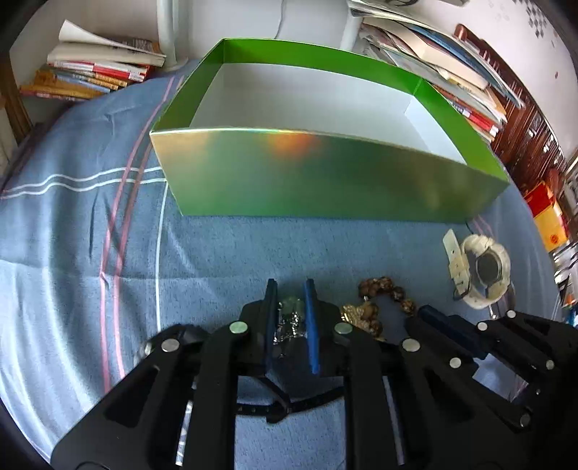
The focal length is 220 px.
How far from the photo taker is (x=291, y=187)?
12.5 cm

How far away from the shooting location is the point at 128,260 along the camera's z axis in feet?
0.399

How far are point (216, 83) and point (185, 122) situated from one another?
0.102 metres

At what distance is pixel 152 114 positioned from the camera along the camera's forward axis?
20.0 cm

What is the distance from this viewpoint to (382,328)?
0.400ft

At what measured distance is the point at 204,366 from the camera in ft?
0.183

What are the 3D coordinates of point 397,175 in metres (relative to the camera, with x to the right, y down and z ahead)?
(0.065, -0.032, 0.118)

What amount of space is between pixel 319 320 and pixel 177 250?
0.100 m

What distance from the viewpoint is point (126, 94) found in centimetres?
21.2

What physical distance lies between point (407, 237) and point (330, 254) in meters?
0.071

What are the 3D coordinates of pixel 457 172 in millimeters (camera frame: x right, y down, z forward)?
(112, -38, 112)

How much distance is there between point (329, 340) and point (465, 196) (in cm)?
15.9

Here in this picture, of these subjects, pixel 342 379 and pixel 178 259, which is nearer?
pixel 342 379

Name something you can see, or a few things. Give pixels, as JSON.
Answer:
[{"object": "blue cloth", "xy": [90, 253]}]

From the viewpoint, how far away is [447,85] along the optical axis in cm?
22.0

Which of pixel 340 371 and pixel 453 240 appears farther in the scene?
pixel 453 240

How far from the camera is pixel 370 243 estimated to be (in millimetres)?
154

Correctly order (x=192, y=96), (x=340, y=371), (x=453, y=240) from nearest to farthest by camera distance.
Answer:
(x=340, y=371) < (x=192, y=96) < (x=453, y=240)
